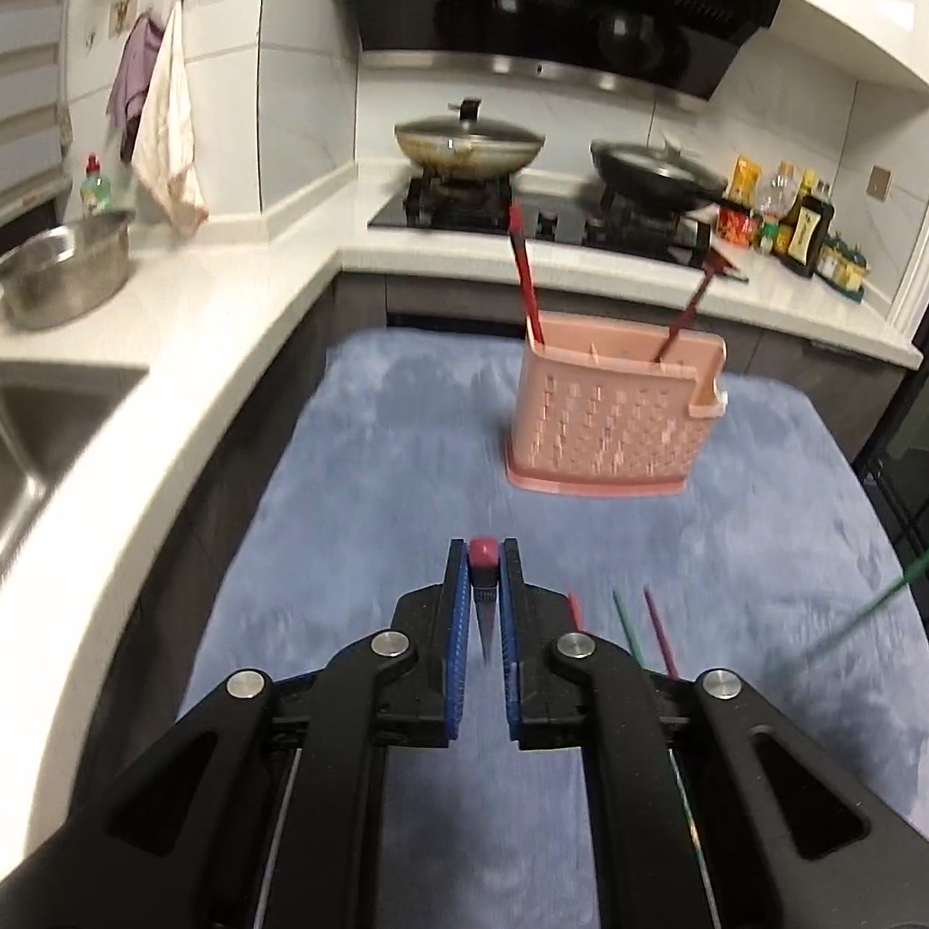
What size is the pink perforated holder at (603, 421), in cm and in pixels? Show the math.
Real size ≈ 16.1 cm
Edge pixels: (607, 495), (631, 322)
Apparent size = sqrt((631 - 607)^2 + (495 - 322)^2) = 175 px
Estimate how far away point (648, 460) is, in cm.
41.5
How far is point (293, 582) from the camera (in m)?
0.336
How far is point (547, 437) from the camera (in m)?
0.398
